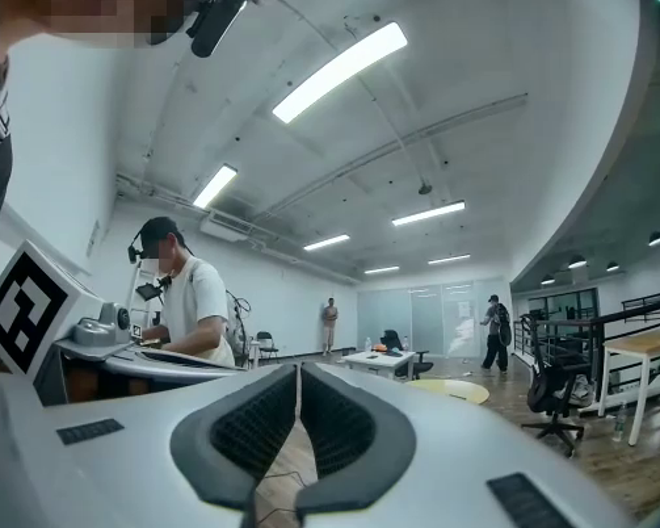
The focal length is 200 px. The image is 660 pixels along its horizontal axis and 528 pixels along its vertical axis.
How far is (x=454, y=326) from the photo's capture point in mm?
5852

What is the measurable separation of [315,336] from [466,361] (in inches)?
179.19

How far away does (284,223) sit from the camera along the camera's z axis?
5.346 meters

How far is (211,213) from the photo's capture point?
339.4cm

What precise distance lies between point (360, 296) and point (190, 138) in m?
7.628

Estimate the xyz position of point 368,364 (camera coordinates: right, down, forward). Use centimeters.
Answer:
(41.5, 104.1, 194.9)

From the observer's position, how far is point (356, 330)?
25.987 ft

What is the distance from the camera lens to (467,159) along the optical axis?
114.67 inches

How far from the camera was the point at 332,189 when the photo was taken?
3.932 metres

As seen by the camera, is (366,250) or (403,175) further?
(366,250)

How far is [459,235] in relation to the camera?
5.828 m

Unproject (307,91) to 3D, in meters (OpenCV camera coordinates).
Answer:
(-0.136, -1.394, 1.299)

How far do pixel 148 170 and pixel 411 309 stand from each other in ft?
26.878

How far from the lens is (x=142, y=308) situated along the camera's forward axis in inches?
105.46

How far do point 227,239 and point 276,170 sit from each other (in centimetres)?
210.5

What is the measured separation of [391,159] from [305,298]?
14.875ft

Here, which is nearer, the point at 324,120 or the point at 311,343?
the point at 324,120

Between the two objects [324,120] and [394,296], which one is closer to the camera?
[324,120]

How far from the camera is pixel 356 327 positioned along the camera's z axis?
806.0 centimetres

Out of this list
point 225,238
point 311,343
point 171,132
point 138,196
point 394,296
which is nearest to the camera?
point 171,132

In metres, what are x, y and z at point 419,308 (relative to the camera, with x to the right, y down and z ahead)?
(3.165, 1.531, 6.758)

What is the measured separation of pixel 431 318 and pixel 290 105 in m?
7.014

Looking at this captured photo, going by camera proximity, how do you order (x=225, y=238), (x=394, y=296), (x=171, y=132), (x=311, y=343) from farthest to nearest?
(x=394, y=296), (x=311, y=343), (x=225, y=238), (x=171, y=132)
